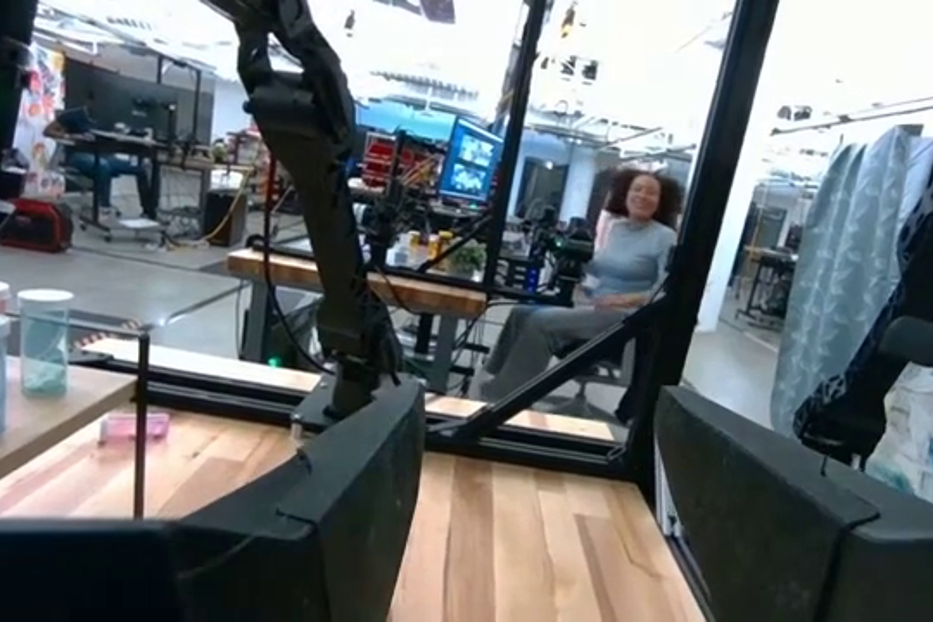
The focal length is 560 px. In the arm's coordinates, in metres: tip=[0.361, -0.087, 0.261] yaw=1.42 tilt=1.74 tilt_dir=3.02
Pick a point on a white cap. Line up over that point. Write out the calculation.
White cap: pixel (35, 299)
Where the gripper would land: below the image
Error right in the image: about -0.280 m
Error up in the image: about 0.218 m
Image right, in the arm's axes = (cos(yaw), sin(yaw)) = (cos(1.42), sin(1.42)) = (0.150, 0.989)
Image up, in the arm's axes = (-sin(yaw), cos(yaw)) = (-0.989, 0.150)
Move = error right * image right + error up * image up = -0.280 * (0.150, 0.989) + 0.218 * (-0.989, 0.150) = (-0.258, -0.244) m
Target = tip + move = (0.361, -0.087) + (-0.258, -0.244) = (0.103, -0.331) m
Length of the move = sqrt((-0.258)^2 + (-0.244)^2) = 0.355 m
Lined up before moving (within 0.02 m)? 0.355 >= 0.02, so no
